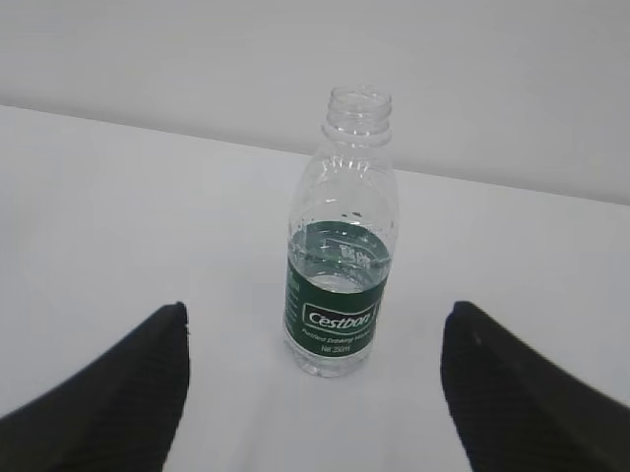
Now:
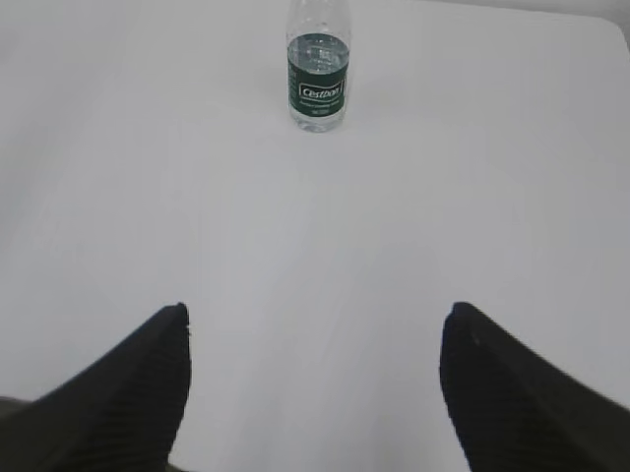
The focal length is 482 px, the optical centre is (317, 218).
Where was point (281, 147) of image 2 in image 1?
[262, 405]
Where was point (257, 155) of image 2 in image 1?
[218, 419]
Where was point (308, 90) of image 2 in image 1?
[318, 316]
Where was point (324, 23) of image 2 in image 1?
[355, 213]
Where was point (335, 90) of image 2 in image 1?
[363, 318]
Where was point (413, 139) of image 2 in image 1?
hidden
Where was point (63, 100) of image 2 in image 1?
out of view
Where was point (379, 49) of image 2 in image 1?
[419, 246]
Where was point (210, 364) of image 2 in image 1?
out of view
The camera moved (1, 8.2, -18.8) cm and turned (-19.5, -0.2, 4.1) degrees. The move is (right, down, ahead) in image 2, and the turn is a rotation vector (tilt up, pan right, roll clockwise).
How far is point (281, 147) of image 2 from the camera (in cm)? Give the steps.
In image 1: (262, 405)
Lens distortion: small
With the camera's turn undone = (262, 405) rotated by (19.5, 0.2, -4.1) degrees = (274, 236)
Disparity in y = 236 − 147 = 89 px
Pixels from centre = 236 − 218 = 18 px
Depth = (focal length × move down − pixels from centre × move ahead) / disparity = (482 × 8.2 − 18 × (-18.8)) / 89 = (3952.4 − (-338.4)) / 89 = 4290.8 / 89 = 48.2 cm
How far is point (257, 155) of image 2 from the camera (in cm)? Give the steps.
In image 1: (218, 419)
Lens distortion: small
With the camera's turn undone = (218, 419) rotated by (19.5, 0.2, -4.1) degrees = (235, 250)
Disparity in y = 250 − 155 = 95 px
Pixels from centre = 250 − 218 = 32 px
Depth = (focal length × move down − pixels from centre × move ahead) / disparity = (482 × 8.2 − 32 × (-18.8)) / 95 = (3952.4 − (-601.6)) / 95 = 4554 / 95 = 47.9 cm
